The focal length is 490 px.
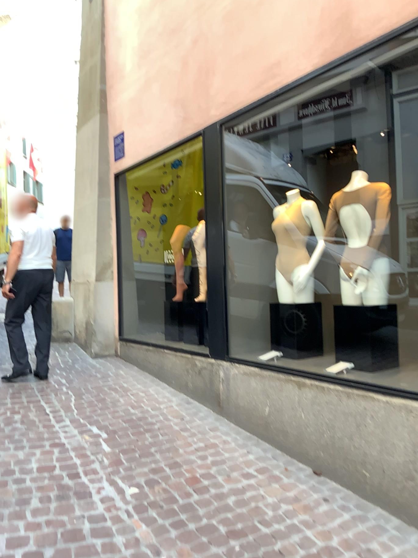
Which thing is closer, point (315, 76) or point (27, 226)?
point (315, 76)

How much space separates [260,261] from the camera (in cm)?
387

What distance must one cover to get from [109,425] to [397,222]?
2.45 m

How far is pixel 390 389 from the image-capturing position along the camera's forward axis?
2534 mm

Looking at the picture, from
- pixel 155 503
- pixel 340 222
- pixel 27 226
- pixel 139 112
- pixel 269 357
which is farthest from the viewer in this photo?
pixel 139 112

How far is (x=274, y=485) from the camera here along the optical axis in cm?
272

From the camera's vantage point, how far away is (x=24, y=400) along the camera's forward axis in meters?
3.86

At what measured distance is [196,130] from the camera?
393 cm

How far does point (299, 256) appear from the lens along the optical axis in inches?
138

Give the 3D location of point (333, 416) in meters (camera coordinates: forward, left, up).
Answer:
(2.77, -0.71, -0.78)

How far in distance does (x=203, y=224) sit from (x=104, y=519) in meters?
2.12

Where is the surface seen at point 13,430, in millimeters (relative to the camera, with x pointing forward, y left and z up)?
(3303, 1323, -1024)

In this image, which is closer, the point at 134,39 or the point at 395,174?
the point at 395,174

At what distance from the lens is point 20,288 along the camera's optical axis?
4.30 m

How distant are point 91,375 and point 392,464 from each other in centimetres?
292

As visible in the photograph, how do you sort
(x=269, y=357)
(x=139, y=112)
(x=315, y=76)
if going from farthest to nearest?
(x=139, y=112), (x=269, y=357), (x=315, y=76)

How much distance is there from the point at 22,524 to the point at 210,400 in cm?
180

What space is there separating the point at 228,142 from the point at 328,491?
2529mm

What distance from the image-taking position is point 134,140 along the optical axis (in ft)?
15.9

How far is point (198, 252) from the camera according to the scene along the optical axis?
3.71 m

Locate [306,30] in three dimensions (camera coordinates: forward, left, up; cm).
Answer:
(288, -58, 148)

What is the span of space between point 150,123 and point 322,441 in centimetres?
321

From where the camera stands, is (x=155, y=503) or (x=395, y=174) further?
(x=395, y=174)
